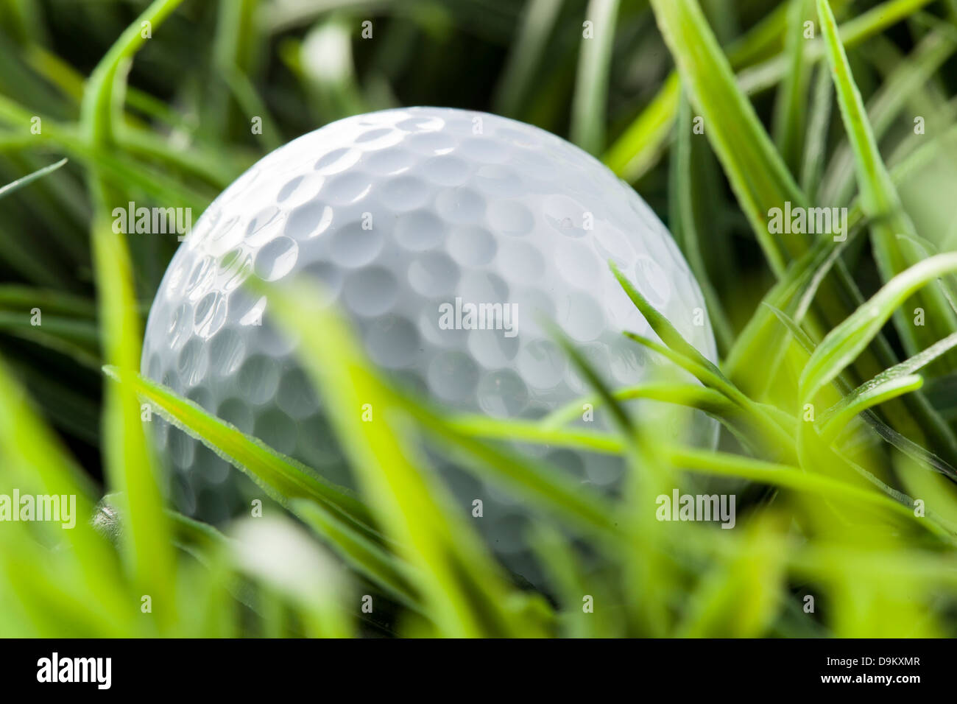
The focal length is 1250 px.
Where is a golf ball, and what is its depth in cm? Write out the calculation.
Location: (419, 294)
Opposite edges: (146, 328), (682, 261)
Size in pixels = sqrt((682 - 146)^2 + (328 - 261)^2) = 540 px
True size: about 4.3 cm
Depth = focal length * true size / size in pixels = 1250 * 4.3 / 540 = 10.0 cm
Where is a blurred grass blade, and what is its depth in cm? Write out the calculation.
Location: (399, 477)
Opposite edges: (287, 287), (491, 632)
Size in pixels = sqrt((491 - 287)^2 + (632 - 287)^2) = 401 px
True size: about 2.2 cm
Depth = focal length * true size / size in pixels = 1250 * 2.2 / 401 = 6.9 cm
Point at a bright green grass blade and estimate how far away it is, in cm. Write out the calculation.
Location: (129, 430)
Opposite edges: (101, 217), (163, 623)
Size in pixels = sqrt((163 - 101)^2 + (623 - 217)^2) = 411 px
True size: about 2.5 cm
Depth = focal length * true size / size in pixels = 1250 * 2.5 / 411 = 7.6 cm
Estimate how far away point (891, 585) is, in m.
0.076
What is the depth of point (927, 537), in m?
0.087
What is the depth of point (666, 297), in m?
0.102
